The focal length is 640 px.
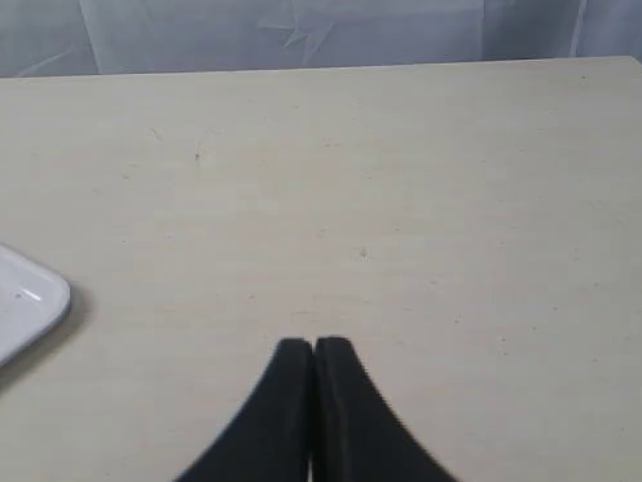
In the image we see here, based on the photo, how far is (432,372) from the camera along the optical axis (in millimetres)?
334

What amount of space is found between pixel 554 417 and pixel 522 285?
9.4 cm

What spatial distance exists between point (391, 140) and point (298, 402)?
45.4cm

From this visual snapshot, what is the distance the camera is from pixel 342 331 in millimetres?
359

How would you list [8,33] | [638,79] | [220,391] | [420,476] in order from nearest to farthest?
[420,476] < [220,391] < [638,79] < [8,33]

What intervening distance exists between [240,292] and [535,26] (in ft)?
1.84

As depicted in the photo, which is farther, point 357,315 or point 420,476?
point 357,315

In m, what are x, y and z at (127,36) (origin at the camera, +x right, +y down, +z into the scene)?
(-0.231, -0.244, 0.756)

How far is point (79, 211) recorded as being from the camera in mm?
458

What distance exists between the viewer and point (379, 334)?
0.35m

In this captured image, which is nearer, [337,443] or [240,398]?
[337,443]

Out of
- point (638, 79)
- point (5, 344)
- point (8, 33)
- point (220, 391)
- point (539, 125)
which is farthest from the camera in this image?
point (8, 33)

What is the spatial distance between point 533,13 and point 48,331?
2.107 ft

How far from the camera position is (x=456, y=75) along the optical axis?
0.63 meters

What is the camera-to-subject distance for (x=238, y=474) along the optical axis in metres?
0.07

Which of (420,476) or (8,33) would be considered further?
(8,33)

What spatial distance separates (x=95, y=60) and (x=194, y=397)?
0.58m

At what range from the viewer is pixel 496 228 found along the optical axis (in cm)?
42.9

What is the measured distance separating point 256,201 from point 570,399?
0.806 feet

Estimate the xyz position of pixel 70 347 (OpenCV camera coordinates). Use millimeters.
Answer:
(-138, 58, 355)

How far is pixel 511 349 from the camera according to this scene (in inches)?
13.59

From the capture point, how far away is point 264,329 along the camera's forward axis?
0.36 m

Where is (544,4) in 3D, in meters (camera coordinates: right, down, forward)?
(0.261, -0.277, 0.742)
